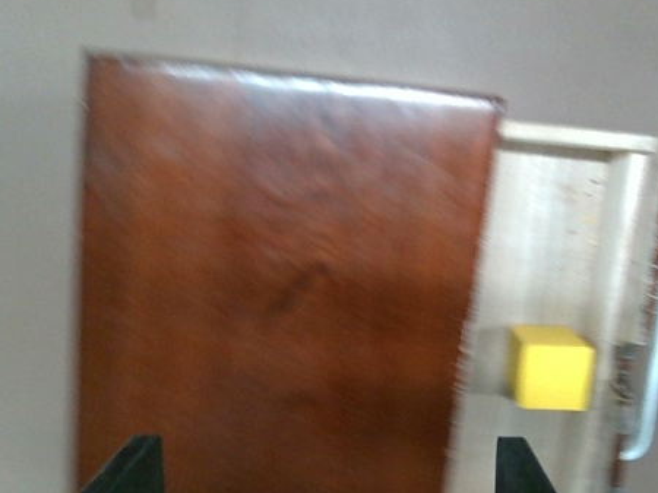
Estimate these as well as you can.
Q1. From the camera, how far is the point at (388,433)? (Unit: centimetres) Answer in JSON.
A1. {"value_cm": 37.3}

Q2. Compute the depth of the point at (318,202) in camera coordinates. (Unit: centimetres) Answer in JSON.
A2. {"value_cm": 35.3}

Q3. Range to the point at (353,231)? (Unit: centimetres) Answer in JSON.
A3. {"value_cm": 35.4}

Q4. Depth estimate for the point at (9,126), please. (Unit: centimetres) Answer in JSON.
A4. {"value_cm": 58.4}

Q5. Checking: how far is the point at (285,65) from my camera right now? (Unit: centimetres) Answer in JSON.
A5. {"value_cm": 54.8}

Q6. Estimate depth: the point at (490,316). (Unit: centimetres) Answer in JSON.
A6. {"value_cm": 44.5}

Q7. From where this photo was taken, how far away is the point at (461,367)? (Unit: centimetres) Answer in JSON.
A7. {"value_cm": 36.0}

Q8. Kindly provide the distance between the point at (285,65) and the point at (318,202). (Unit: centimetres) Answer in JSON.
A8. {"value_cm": 24.6}

